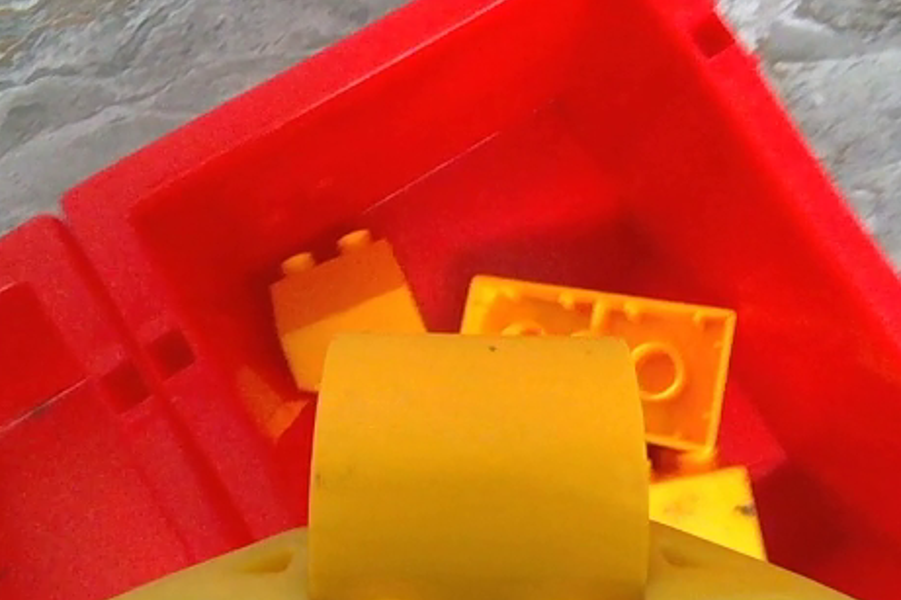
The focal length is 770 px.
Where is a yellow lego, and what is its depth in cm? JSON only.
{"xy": [354, 292], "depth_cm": 17.7}
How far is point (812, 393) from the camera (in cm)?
16.8
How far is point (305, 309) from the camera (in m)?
0.18
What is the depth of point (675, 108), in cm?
15.3
